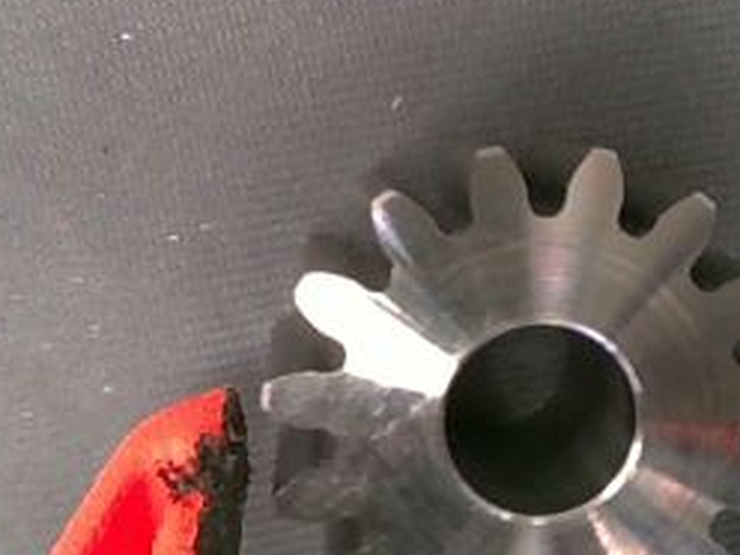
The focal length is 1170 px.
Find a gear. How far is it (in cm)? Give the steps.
Position in the image: (532, 416)
Opposite edges: (275, 494), (735, 355)
Size in the image = √((735 - 275)² + (494 - 355)²) = 481 px
Actual size ≈ 3.8 cm
Depth = focal length × actual size / size in the image = 1170 × 3.8 / 481 = 9.2 cm
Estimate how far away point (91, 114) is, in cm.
10.6
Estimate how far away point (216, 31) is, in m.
0.107
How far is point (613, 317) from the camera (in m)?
0.090
